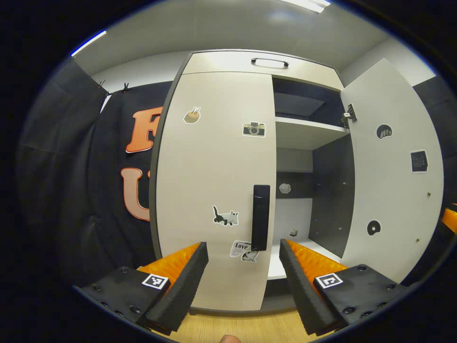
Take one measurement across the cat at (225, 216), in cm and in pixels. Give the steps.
True span ~ 5.0 cm
Opposite edges: (214, 214), (237, 220)
Apparent span = sqrt((237 - 214)**2 + (220 - 214)**2) = 24 px
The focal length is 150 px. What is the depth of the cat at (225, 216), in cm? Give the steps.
Depth = focal length * true span / apparent span = 150 * 5.0 / 24 = 31.2 cm
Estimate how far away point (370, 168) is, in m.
0.27
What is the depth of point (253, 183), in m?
0.31
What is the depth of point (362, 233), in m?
0.27
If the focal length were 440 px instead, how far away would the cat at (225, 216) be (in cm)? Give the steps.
Depth = focal length * true span / apparent span = 440 * 5.0 / 24 = 91.7 cm
